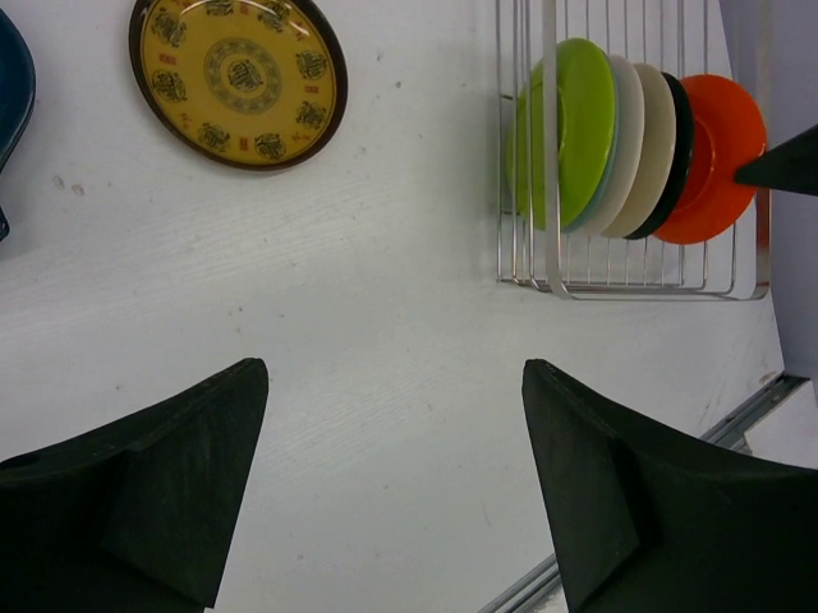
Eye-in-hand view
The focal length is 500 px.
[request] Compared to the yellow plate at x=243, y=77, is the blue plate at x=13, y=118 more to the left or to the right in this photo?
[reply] left
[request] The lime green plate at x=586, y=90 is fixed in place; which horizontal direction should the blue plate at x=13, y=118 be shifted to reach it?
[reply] right
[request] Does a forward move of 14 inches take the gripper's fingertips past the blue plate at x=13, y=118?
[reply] Yes.
